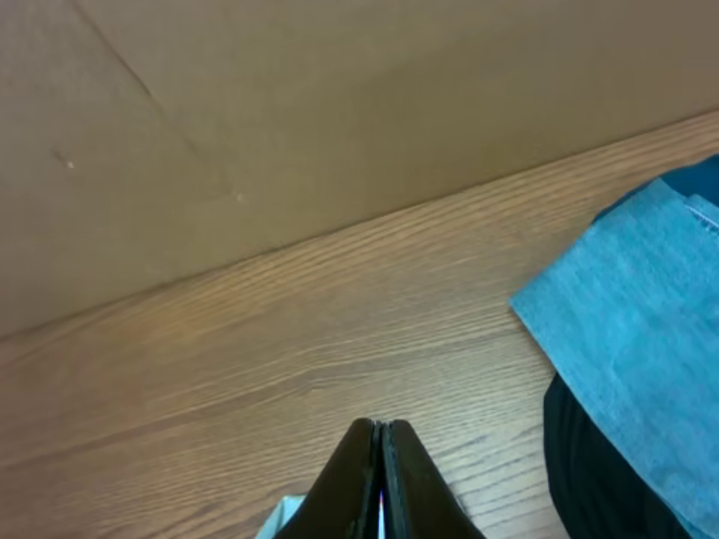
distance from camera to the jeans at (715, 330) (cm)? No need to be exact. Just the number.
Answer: 36
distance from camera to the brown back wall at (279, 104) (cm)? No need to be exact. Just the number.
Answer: 40
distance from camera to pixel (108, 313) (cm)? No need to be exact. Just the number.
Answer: 61
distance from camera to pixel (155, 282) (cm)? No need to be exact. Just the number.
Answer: 60
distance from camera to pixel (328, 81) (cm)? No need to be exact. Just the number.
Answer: 39
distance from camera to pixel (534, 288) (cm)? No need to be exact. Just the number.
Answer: 43
